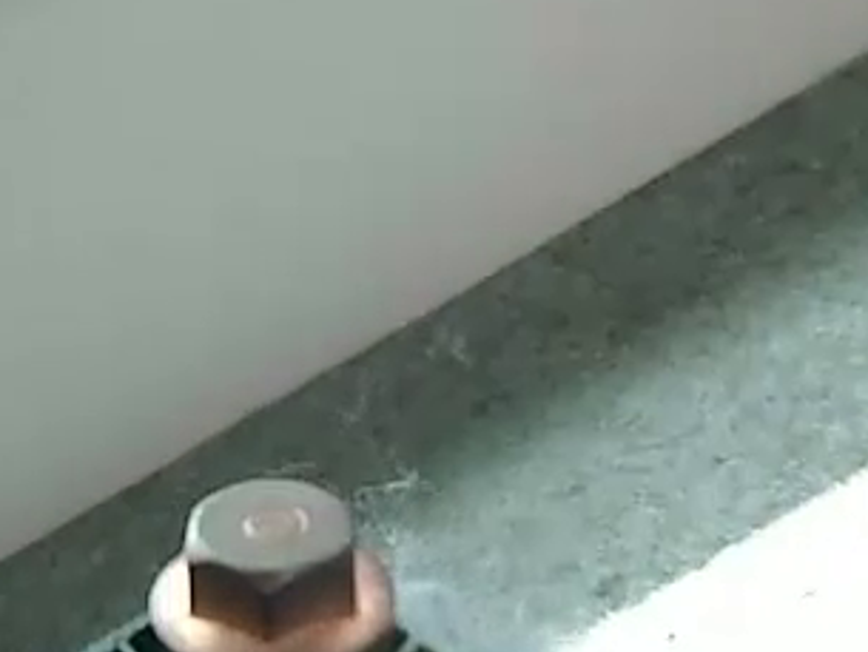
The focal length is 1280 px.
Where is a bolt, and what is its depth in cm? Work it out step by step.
Pixel: (268, 542)
Endpoints: (183, 560), (354, 560)
Apparent size = 354 - 183 = 171 px
True size: about 1.6 cm
Depth = focal length * true size / apparent size = 1280 * 1.6 / 171 = 12.0 cm
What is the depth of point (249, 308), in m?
0.54
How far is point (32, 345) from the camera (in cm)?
51.2
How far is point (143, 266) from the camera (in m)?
0.51
